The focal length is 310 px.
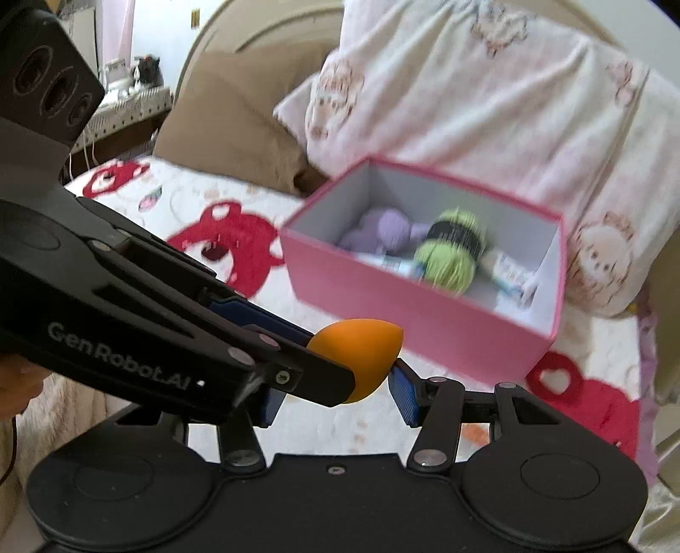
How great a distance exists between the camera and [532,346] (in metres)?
0.22

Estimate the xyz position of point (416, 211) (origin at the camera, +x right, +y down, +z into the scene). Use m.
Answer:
(0.114, -0.119, 0.434)

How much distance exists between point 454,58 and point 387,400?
0.44 m

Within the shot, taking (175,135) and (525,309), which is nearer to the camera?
(525,309)

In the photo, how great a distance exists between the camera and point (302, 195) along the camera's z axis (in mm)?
523

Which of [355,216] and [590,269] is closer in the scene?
[590,269]

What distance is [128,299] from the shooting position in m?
0.06

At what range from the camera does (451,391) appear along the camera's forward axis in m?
0.09

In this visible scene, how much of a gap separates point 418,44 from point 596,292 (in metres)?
0.42

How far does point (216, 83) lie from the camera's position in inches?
23.41

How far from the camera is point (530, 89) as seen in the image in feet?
0.93

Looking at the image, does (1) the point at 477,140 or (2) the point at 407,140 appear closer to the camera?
(1) the point at 477,140

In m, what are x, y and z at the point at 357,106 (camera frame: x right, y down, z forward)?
(0.031, -0.285, 0.418)

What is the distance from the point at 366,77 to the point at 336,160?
14.7 cm

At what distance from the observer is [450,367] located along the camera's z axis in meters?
0.31

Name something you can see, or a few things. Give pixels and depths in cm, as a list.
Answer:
- sponge [357,353]: 12.8 cm
- brown pillow [230,128]: 57.1 cm
- open pink box [404,298]: 27.3 cm
- pale quilt [489,98]: 32.4 cm

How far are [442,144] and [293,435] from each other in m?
0.40

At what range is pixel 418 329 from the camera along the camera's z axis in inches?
11.52
